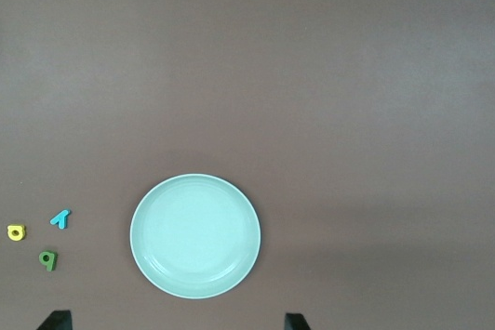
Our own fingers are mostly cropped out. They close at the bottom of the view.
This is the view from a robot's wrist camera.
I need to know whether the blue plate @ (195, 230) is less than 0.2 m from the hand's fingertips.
no
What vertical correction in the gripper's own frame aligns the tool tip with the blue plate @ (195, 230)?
down 0.049 m
